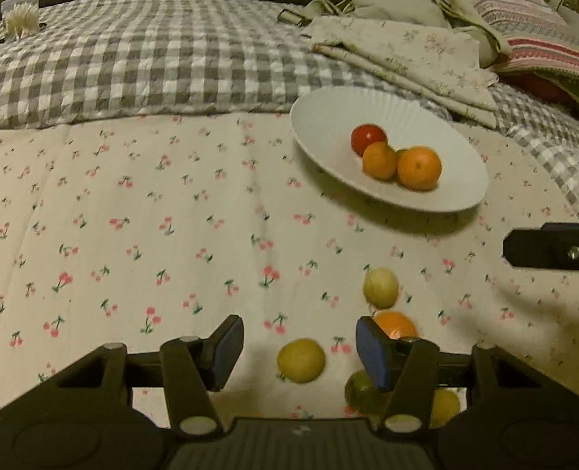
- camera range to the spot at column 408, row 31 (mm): 512
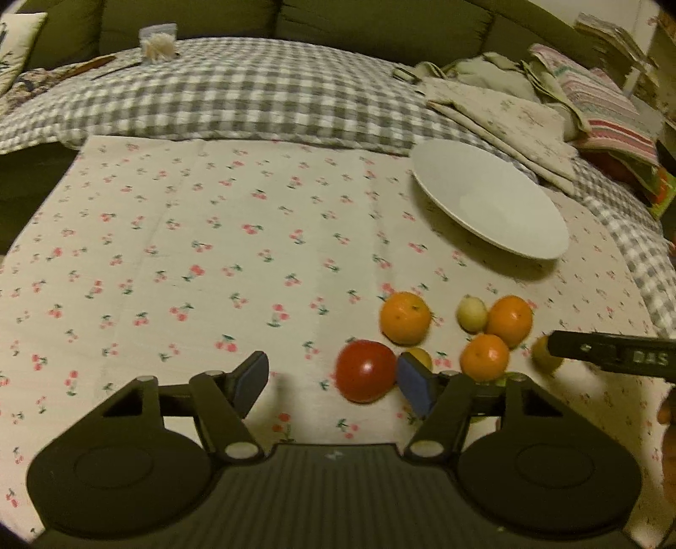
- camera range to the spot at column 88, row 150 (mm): 287
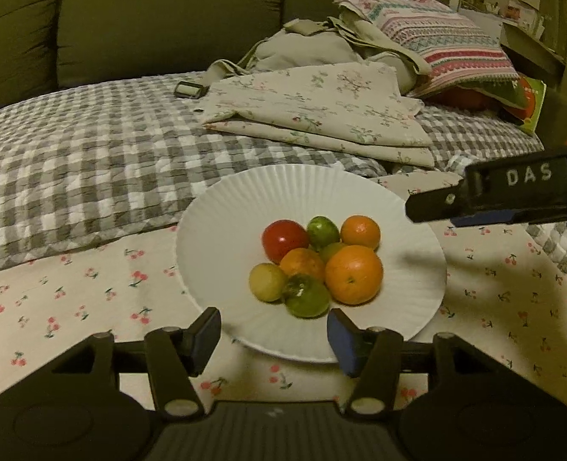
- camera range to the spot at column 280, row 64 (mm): 521
